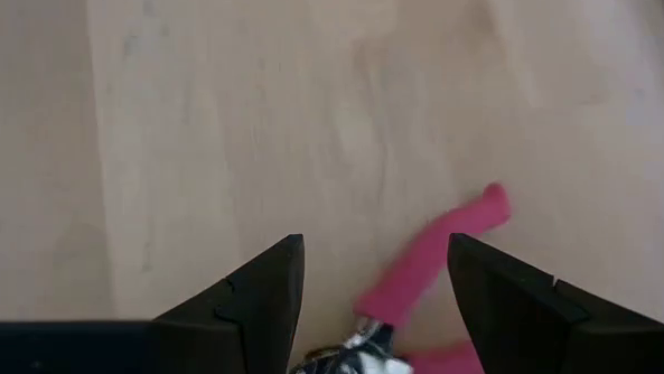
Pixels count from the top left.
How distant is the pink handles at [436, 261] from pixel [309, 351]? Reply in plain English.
distance from pixel [309, 351] to the pink handles at [436, 261] is roughly 6.0 cm

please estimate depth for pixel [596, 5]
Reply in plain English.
Measured from the camera, pixel [596, 5] is 20.1 cm away.

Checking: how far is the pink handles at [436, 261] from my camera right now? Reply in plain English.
Seen from the camera, the pink handles at [436, 261] lie at a depth of 14.3 cm.

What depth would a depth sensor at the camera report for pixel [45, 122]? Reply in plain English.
By my estimate, pixel [45, 122] is 15.0 cm from the camera.

